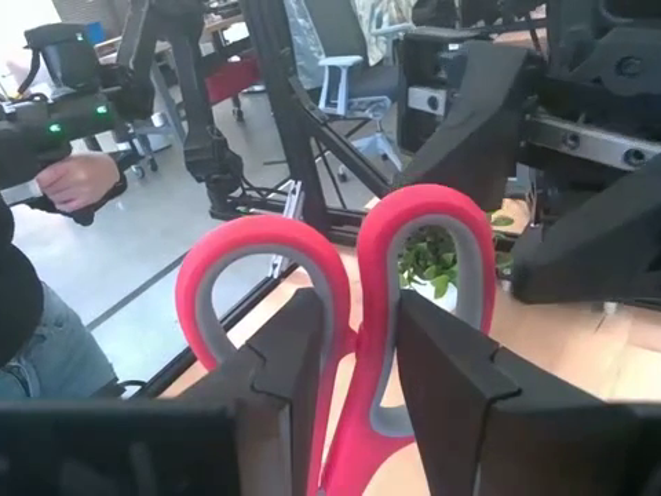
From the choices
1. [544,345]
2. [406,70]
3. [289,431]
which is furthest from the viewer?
[544,345]

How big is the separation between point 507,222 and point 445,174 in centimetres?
48.5

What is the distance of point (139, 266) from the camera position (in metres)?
2.812

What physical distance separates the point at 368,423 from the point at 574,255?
0.207ft

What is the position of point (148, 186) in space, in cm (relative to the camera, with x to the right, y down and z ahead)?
(-174.5, -58.6, 419.1)

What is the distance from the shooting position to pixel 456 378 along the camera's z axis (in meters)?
0.068

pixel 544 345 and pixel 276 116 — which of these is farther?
pixel 276 116

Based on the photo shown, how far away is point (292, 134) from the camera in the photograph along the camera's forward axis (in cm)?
64.5

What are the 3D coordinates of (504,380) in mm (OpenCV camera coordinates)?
(25, 19, 64)

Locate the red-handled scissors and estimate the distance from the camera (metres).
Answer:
(336, 317), 0.097 metres

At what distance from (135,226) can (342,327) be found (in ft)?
11.912

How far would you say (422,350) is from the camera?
83mm

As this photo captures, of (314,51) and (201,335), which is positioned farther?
(314,51)

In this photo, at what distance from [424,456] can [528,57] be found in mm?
129

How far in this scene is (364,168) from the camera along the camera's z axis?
60.5 cm

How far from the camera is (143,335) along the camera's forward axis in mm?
2224

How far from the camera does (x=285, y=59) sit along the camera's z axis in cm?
59.7

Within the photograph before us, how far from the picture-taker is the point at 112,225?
3.540m
